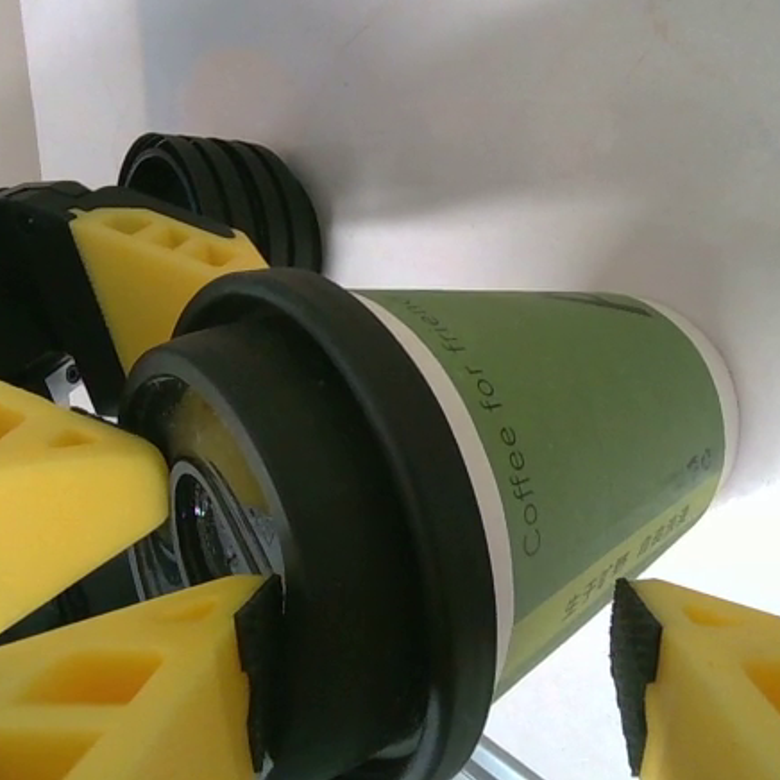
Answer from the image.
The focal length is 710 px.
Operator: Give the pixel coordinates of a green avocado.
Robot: green avocado not found
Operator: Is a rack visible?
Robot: nope
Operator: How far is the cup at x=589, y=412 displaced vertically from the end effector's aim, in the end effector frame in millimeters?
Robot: 12 millimeters up
